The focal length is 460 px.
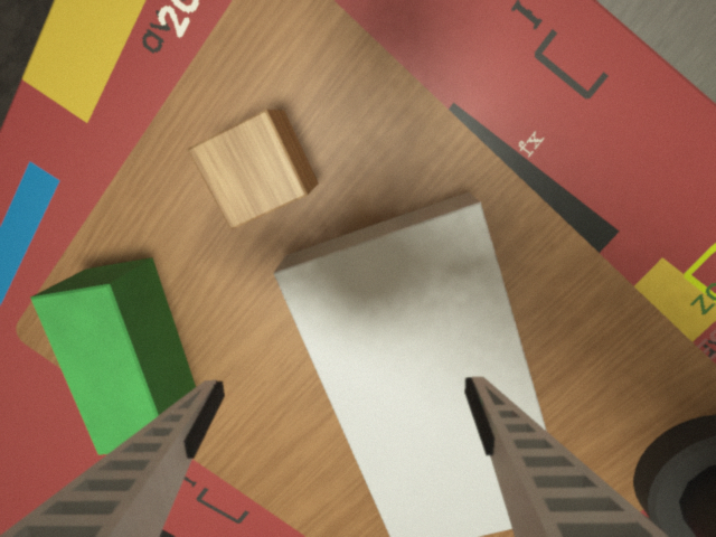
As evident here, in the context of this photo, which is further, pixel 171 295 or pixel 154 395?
pixel 171 295

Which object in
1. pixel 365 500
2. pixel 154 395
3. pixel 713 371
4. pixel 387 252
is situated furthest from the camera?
pixel 365 500

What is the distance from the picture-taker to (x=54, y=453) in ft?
1.027

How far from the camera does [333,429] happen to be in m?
0.295

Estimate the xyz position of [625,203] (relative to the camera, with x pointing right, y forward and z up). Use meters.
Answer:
(0.142, 0.242, 0.035)

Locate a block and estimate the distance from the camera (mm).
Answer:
[254,167], 205 mm

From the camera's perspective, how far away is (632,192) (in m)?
0.240

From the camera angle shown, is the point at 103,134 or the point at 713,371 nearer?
the point at 103,134

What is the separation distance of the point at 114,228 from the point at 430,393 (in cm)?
19.9

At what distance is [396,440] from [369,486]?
36 millimetres

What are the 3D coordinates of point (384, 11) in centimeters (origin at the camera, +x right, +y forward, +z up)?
(1.3, 21.9, 12.3)

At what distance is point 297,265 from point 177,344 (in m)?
0.102

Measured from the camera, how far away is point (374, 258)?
0.736 ft

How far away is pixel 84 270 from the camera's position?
0.264 meters

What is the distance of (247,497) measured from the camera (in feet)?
1.039

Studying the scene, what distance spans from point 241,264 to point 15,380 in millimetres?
175

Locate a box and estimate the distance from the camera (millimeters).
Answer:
[413,359], 241 millimeters

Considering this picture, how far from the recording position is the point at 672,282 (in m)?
0.254

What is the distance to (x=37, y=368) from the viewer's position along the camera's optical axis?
292 millimetres
